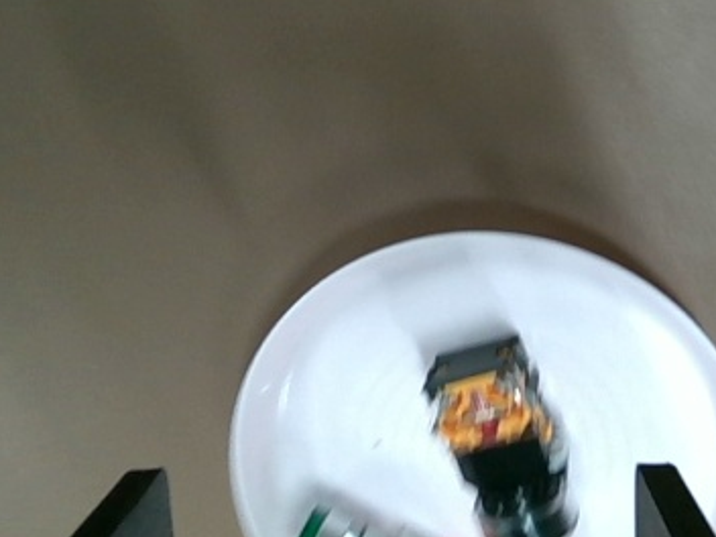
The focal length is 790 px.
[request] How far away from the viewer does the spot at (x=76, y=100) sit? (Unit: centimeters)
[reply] 28.9
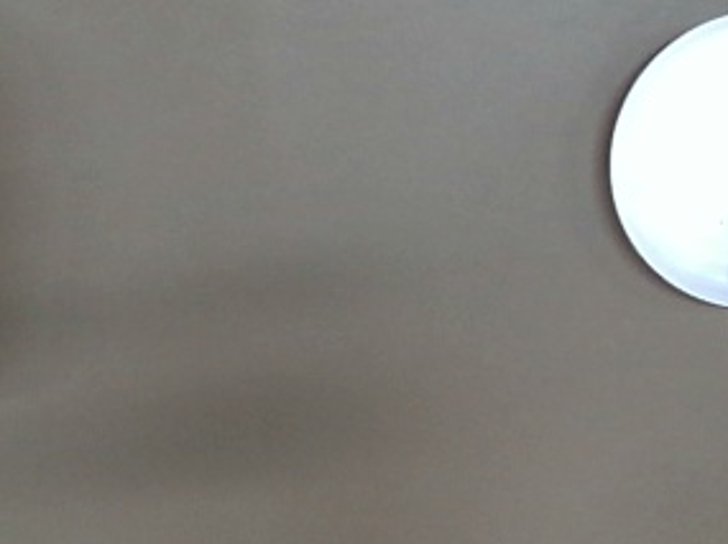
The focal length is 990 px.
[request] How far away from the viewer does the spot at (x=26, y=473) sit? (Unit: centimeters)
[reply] 67.7
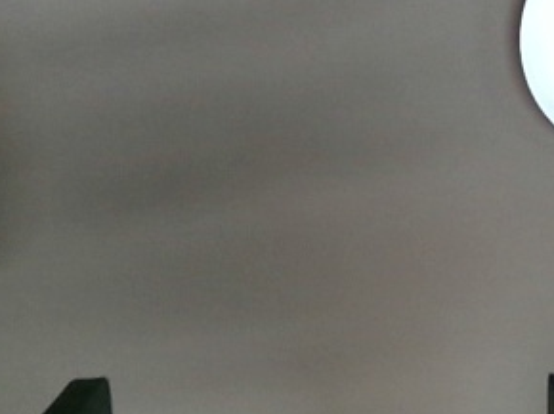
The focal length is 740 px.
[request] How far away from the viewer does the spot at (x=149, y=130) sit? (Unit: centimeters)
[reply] 56.6
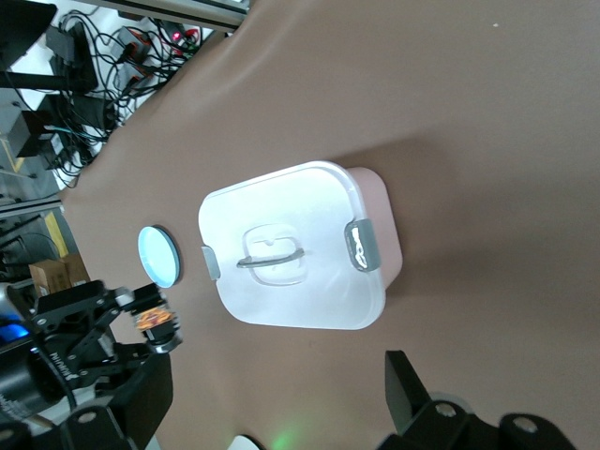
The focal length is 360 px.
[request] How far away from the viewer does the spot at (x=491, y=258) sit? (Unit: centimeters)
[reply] 51.2
